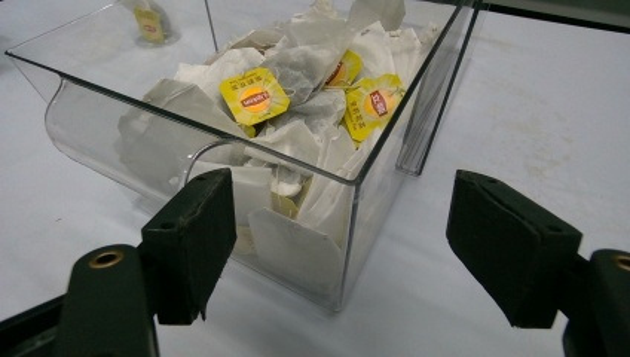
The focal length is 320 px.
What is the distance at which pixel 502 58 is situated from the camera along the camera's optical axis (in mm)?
317

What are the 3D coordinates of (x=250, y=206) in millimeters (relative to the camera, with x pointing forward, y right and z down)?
(101, -20, 9)

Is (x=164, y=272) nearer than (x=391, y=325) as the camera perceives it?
Yes

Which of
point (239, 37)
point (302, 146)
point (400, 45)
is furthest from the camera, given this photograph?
point (239, 37)

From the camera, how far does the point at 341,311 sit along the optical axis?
15.2 centimetres

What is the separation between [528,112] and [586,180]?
0.242 ft

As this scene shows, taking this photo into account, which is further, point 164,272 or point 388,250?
point 388,250

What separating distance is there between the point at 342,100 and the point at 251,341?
0.398 feet

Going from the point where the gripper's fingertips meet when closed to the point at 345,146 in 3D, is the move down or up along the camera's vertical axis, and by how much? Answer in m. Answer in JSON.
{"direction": "up", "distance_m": 0.020}

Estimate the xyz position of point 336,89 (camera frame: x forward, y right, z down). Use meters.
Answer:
(0.168, 0.011, -0.046)

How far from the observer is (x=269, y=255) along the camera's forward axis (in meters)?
0.12

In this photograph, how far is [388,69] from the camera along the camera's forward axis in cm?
16.5

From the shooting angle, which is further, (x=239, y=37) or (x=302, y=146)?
(x=239, y=37)

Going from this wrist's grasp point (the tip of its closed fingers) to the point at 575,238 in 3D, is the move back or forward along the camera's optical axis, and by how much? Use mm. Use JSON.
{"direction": "back", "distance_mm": 49}

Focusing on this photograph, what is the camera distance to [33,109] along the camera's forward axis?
0.27 metres

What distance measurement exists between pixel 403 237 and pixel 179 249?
0.14m

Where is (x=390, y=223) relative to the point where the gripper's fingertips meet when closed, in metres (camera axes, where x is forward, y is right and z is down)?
(0.071, 0.034, 0.019)

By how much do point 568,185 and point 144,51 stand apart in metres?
0.27

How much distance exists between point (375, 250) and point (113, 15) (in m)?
0.18

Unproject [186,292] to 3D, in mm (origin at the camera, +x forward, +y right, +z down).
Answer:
(67, -27, 24)

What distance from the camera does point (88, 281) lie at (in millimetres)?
56

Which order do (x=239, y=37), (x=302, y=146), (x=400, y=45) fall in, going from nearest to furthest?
(x=302, y=146) → (x=400, y=45) → (x=239, y=37)

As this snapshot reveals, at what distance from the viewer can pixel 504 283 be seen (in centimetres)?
7.5

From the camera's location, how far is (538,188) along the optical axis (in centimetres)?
20.2

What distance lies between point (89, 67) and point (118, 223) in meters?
0.09

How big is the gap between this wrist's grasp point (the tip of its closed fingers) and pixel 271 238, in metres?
0.03

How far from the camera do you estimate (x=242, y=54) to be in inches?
7.02
